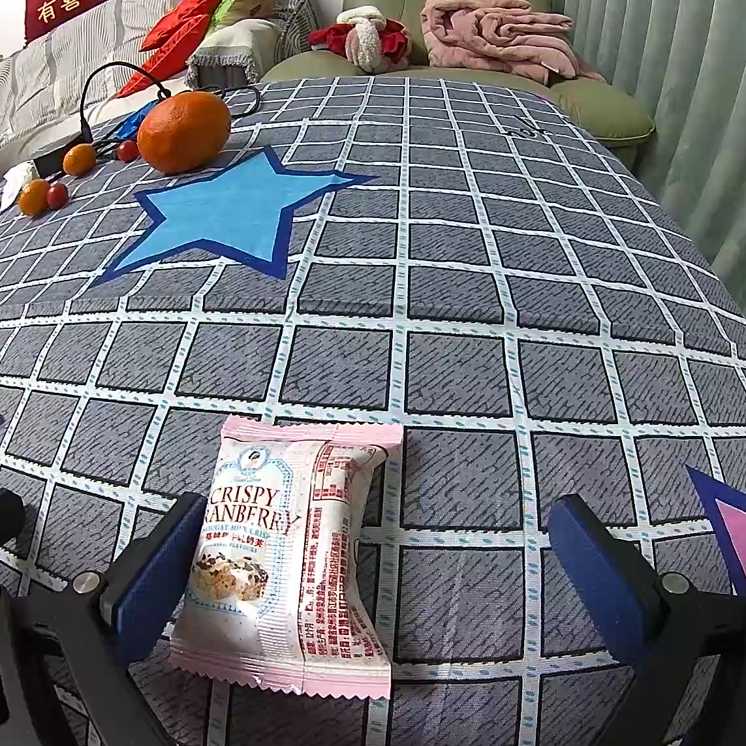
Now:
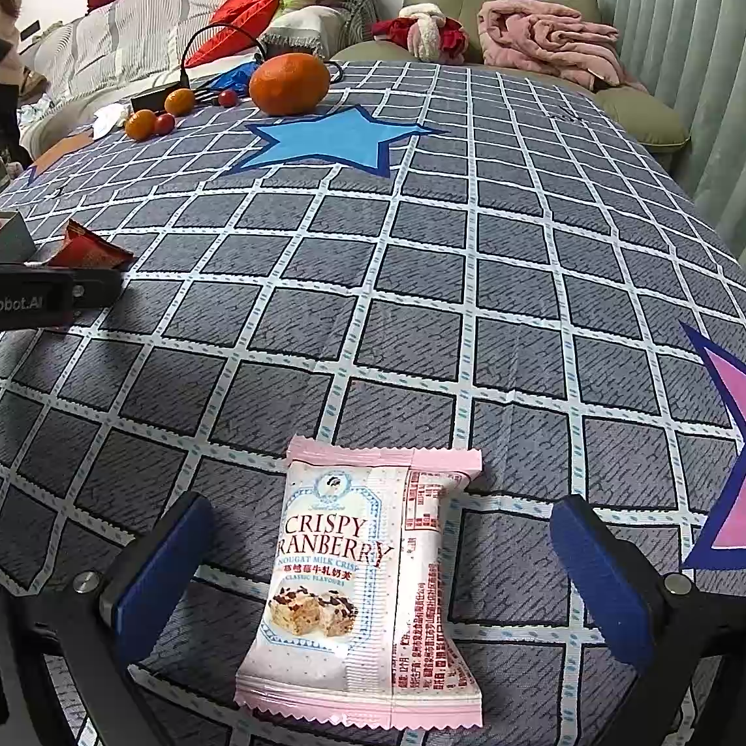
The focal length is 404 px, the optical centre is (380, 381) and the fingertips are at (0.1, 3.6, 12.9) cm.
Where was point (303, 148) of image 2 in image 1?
[188, 231]
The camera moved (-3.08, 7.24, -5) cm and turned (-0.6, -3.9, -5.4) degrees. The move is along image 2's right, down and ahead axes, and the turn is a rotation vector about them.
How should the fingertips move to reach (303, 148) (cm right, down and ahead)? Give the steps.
In image 1: (188, 231)
Lens distortion: too large to triangulate
Depth by eye ≈ 25.6 cm
Right of the camera ≈ -5.7 cm
Down from the camera ≈ -17.1 cm
From the fingertips = (right, down, depth) - fingertips = (-5.7, -17.1, 25.6) - (0.1, 3.6, 12.9) = (-5.8, -20.7, 12.7) cm
Between the fingers? no
